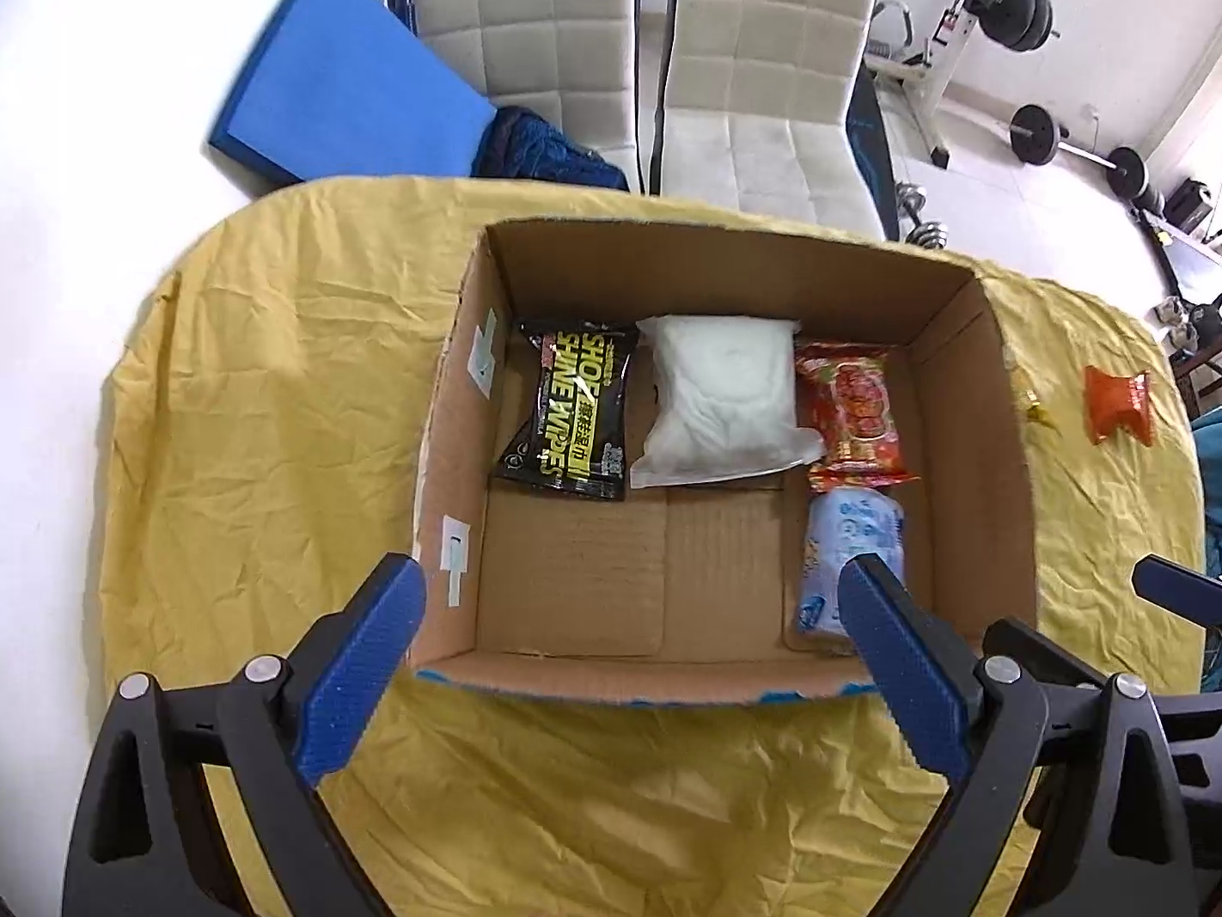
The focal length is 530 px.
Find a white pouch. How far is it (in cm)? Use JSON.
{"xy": [723, 370], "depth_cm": 32.0}
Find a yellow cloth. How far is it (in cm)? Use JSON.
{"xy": [274, 378], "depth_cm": 35.5}
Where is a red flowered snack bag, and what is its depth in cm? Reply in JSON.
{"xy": [842, 398], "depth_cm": 33.6}
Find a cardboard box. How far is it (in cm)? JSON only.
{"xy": [656, 596], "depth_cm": 31.9}
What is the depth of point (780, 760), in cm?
28.3
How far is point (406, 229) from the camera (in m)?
0.423
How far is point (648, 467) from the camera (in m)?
0.320
